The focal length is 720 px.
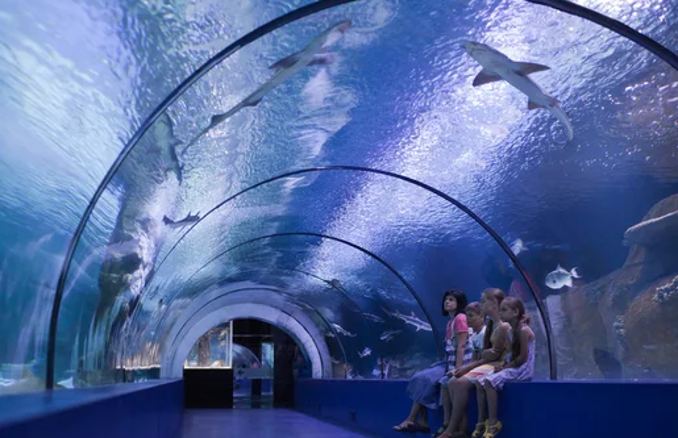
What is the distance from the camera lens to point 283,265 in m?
18.7

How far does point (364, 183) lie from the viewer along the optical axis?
450 inches

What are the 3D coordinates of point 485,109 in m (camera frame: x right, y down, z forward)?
(1.76, -1.32, 8.66)

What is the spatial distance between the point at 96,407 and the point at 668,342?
32.9 ft

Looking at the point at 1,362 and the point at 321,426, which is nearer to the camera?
the point at 1,362

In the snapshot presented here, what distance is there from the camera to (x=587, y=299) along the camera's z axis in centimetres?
1180

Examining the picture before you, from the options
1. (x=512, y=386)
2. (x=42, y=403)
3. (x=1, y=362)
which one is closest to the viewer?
(x=42, y=403)

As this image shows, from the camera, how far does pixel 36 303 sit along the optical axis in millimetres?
6434

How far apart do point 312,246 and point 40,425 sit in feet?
47.2

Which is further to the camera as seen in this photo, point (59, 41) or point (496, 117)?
point (496, 117)

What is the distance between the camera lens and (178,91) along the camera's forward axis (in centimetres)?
635

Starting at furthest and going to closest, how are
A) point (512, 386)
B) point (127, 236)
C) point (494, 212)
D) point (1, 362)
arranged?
point (494, 212) → point (127, 236) → point (512, 386) → point (1, 362)

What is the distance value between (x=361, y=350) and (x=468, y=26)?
16.3 meters

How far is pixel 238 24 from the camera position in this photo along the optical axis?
5948mm

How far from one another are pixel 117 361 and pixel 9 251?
6.54 m

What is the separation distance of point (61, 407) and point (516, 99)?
23.2ft

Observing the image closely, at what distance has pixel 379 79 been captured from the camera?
25.9 ft

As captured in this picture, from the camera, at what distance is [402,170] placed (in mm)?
10662

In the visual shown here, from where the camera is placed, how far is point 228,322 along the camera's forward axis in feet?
107

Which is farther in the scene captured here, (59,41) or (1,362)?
(1,362)

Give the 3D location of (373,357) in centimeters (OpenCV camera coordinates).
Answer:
(100, 402, 2087)

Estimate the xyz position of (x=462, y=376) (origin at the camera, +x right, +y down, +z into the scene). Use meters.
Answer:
(1.32, 1.68, 7.62)

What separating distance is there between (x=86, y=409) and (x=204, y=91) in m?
4.82
